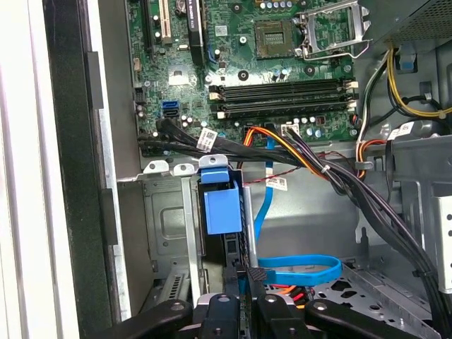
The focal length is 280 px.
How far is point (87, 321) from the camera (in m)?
0.152
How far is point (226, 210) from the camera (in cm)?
17.1
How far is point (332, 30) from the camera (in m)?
0.314
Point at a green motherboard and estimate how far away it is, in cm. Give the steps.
Position in the image: (251, 37)
Edge pixels: (133, 70), (352, 70)
Size in the image = 352 − 133 = 219 px
Real size ≈ 24.6 cm
Distance = focal length × real size ÷ size in the image = 280 × 24.6 ÷ 219 = 31.5 cm
